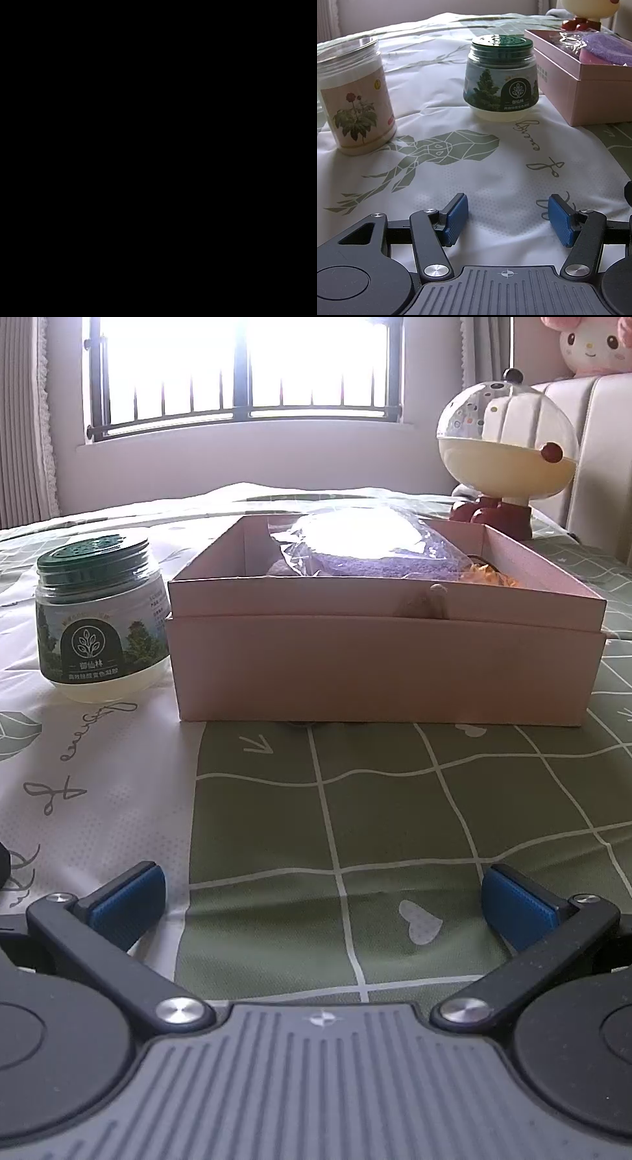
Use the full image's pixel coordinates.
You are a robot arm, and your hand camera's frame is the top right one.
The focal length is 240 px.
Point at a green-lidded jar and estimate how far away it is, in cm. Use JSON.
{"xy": [501, 78], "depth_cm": 22.5}
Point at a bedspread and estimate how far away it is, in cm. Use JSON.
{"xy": [505, 156], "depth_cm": 20.3}
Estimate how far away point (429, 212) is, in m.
0.106
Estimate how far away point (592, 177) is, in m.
0.184
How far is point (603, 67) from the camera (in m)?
0.207
